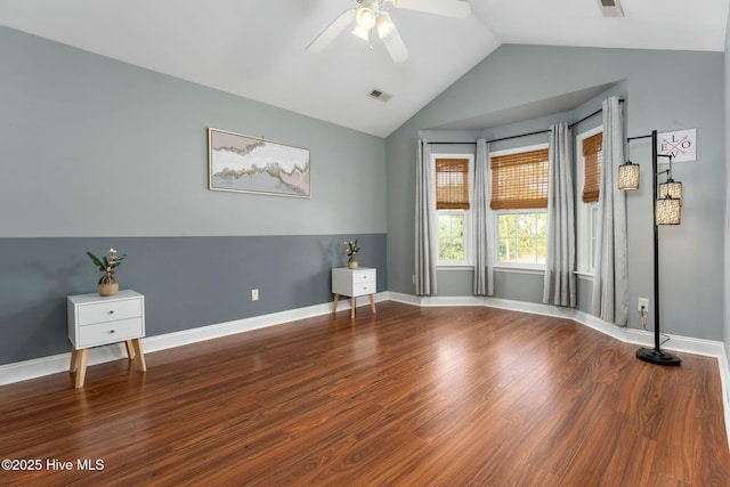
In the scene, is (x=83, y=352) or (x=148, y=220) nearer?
(x=83, y=352)

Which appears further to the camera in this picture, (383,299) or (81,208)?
(383,299)

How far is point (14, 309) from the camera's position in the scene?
2.65m

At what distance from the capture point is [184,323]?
352cm

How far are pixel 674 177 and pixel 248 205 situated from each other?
4.10 m

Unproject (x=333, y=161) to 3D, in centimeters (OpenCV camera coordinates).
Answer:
(-43, -112, 492)

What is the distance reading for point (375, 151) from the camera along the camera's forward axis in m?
5.52

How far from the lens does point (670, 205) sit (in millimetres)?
2936

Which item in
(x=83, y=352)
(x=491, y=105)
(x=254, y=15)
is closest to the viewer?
(x=83, y=352)

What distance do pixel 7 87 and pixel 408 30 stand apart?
134 inches

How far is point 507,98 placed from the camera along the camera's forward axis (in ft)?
14.3

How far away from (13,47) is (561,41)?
482cm

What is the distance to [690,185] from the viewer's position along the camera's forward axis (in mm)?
3107

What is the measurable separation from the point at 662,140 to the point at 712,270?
3.89ft

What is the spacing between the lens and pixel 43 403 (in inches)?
91.7

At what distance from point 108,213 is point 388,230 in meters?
3.64

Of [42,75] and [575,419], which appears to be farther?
[42,75]

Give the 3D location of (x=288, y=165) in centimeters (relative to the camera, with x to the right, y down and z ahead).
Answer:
(-92, -93, 435)

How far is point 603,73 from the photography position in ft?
11.8

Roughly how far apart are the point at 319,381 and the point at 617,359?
2451 mm

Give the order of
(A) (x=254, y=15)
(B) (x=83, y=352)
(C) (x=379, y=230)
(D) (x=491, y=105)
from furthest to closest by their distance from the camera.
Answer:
1. (C) (x=379, y=230)
2. (D) (x=491, y=105)
3. (A) (x=254, y=15)
4. (B) (x=83, y=352)

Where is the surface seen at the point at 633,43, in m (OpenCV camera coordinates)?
(2.46, -1.83, 3.31)

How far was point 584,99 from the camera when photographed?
404 cm
